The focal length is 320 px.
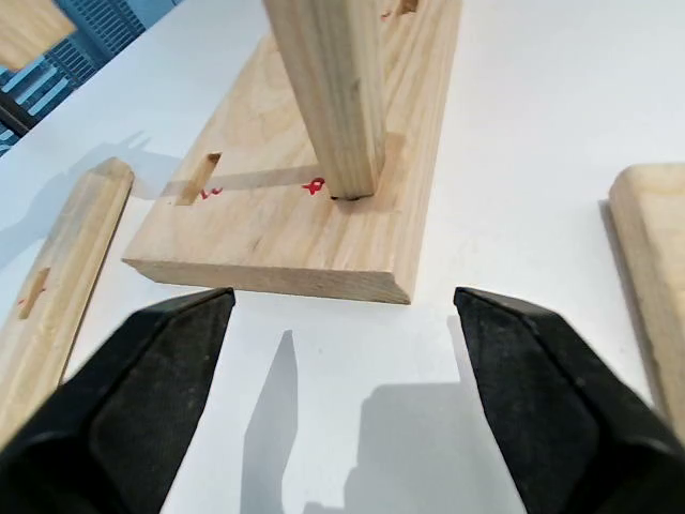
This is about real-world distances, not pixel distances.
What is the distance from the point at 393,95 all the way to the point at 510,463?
0.156 meters

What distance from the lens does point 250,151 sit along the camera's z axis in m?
0.175

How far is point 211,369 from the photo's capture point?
0.086 m

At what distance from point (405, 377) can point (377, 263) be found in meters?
0.040

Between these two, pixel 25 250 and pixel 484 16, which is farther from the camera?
pixel 25 250

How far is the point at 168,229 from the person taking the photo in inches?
6.51

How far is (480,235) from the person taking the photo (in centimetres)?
13.0

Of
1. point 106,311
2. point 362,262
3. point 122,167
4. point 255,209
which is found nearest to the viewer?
point 362,262

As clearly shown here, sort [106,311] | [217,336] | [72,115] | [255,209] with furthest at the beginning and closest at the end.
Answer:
1. [72,115]
2. [106,311]
3. [255,209]
4. [217,336]

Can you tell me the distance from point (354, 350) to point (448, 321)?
36mm

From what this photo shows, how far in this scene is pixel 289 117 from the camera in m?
0.180

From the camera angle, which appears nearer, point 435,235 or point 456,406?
point 456,406

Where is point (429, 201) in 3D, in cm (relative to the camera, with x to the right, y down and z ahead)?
(3.9, -3.4, 14.7)

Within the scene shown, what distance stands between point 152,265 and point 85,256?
8.2 centimetres

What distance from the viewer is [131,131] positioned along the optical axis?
1.038 feet

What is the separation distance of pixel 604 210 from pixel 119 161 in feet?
1.041

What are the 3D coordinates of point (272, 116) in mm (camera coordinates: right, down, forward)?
(-41, -93, 188)

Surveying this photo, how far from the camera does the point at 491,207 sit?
5.32 inches

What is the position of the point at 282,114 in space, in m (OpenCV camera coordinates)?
(-0.034, -0.092, 0.185)

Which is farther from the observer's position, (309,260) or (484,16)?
(484,16)

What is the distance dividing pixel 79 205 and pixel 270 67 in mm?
169

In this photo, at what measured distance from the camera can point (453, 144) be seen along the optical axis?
0.532 ft

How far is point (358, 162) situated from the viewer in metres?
0.117
